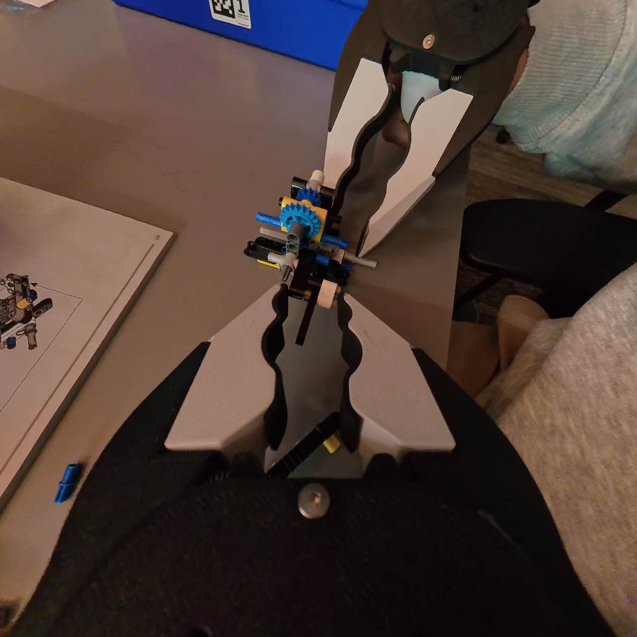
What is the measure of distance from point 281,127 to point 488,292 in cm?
106.4

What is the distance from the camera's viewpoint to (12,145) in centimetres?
19.6

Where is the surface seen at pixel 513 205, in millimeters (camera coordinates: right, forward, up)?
(176, 242, 102)

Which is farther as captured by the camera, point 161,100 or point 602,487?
point 161,100

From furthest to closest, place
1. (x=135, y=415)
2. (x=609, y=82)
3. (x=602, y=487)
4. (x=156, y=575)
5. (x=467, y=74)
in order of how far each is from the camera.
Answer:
(x=609, y=82) > (x=467, y=74) > (x=602, y=487) > (x=135, y=415) > (x=156, y=575)

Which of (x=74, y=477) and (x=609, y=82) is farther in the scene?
(x=609, y=82)

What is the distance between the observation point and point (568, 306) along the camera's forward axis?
24.6 centimetres

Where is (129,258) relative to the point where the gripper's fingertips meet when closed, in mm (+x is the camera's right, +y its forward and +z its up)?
(-122, 20, 24)

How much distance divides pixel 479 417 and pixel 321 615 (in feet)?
0.182

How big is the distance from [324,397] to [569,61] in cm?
26.6

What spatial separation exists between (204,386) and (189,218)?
15.9 centimetres

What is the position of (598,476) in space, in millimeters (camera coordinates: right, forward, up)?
(118, 113, -67)

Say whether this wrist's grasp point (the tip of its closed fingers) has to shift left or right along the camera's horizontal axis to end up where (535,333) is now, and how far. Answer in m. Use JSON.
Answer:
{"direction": "right", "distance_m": 0.157}

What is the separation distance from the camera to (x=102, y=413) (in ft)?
0.465

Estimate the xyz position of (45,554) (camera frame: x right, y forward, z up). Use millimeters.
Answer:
(-121, 119, -105)

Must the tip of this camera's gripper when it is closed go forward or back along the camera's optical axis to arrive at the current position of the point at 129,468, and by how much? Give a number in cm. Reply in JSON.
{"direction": "back", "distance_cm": 9.4}

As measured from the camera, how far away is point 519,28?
12.9 cm

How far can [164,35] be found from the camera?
0.269 metres

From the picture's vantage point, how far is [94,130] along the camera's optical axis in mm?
212

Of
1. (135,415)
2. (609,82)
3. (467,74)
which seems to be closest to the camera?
(135,415)

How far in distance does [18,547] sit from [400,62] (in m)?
0.306

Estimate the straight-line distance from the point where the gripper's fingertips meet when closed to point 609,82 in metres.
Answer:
0.241

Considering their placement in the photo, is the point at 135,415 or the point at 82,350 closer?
the point at 135,415

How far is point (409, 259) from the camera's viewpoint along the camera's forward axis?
20.6 cm

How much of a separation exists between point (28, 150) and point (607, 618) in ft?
1.317

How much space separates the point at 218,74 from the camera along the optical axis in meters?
0.257

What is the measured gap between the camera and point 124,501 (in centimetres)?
5.3
